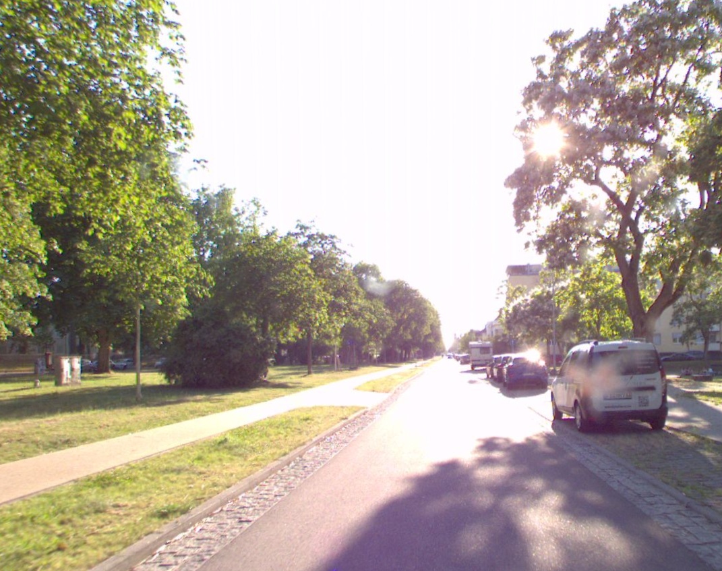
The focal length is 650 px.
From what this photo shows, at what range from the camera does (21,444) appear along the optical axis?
1094 cm

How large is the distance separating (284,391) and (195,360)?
3.64m

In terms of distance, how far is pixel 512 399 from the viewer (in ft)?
72.8

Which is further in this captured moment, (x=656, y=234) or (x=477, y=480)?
(x=656, y=234)

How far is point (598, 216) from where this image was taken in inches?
1018

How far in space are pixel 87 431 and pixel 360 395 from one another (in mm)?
14216

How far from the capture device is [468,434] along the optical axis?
40.2ft

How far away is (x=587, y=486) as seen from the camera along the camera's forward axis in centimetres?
709

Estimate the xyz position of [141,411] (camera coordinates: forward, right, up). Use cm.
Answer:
(1642, -522, -305)

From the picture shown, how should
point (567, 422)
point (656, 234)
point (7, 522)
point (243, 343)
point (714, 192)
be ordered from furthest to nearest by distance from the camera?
point (656, 234)
point (243, 343)
point (714, 192)
point (567, 422)
point (7, 522)

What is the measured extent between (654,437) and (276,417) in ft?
29.0

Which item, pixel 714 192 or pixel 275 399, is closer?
pixel 714 192

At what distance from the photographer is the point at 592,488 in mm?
6953

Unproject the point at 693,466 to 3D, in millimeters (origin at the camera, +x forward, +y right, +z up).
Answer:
(7904, 4345, -2321)

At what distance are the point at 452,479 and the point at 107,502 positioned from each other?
12.2 feet

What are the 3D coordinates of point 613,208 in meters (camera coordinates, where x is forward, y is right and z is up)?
(31.29, 12.46, 3.68)

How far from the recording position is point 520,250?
32175 millimetres

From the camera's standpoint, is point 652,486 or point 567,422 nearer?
point 652,486

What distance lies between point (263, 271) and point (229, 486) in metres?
21.5

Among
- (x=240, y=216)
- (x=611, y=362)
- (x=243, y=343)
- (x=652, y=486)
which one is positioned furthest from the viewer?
(x=240, y=216)

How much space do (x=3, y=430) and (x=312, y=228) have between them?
2929cm

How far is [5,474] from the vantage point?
840 cm

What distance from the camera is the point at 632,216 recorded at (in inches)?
1139
